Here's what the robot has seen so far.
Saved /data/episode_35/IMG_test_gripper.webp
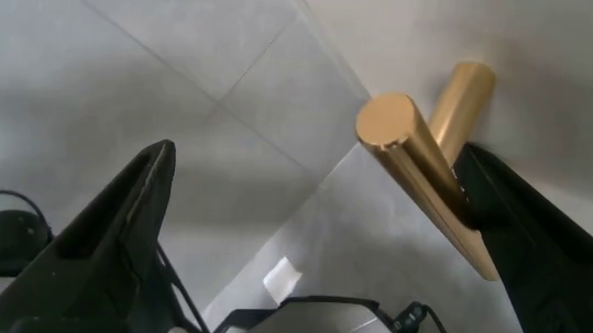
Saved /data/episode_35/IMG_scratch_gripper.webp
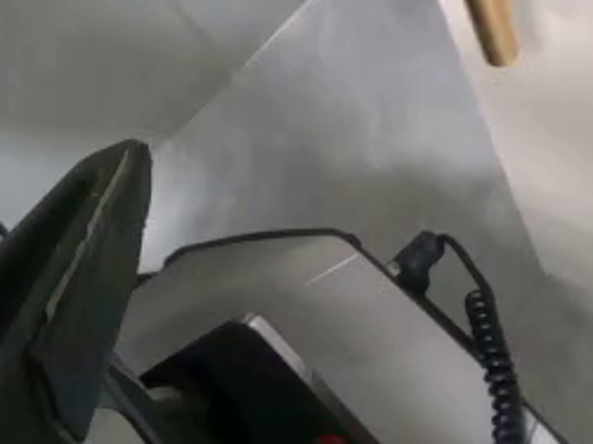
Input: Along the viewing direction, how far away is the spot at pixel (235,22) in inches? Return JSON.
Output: {"result_in": 37.0}
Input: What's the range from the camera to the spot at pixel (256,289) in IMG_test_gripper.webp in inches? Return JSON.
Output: {"result_in": 38.0}
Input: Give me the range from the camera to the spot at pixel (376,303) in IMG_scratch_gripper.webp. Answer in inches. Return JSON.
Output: {"result_in": 23.3}
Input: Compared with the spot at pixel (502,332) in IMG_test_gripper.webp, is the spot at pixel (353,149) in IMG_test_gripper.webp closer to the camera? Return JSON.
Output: {"result": false}
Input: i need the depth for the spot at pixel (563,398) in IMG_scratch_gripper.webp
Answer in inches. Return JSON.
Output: {"result_in": 29.2}
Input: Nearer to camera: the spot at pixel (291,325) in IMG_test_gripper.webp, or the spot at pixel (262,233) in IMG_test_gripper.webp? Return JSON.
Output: {"result": "spot at pixel (291,325) in IMG_test_gripper.webp"}
